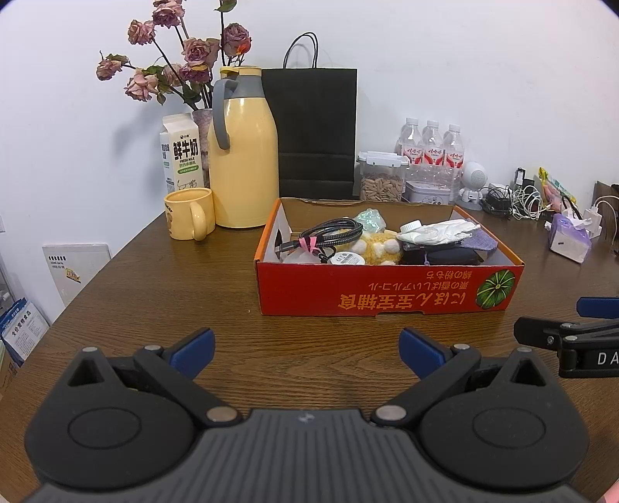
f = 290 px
Prompt: Give me the range from the camera to the wooden table at (155,294).
Response: 35.7 centimeters

Prompt: Give me the range from the camera to the plain white wall at (464,77).
Response: 60.4 centimeters

Prompt: Give me the range from the camera to the dark pouch at (445,255).
Response: 33.5 centimeters

Prompt: Give me the range from the camera to the red cardboard box at (387,288).
Response: 30.2 centimeters

Prompt: Give me the range from the camera to the white glove at (437,230).
Response: 34.0 centimeters

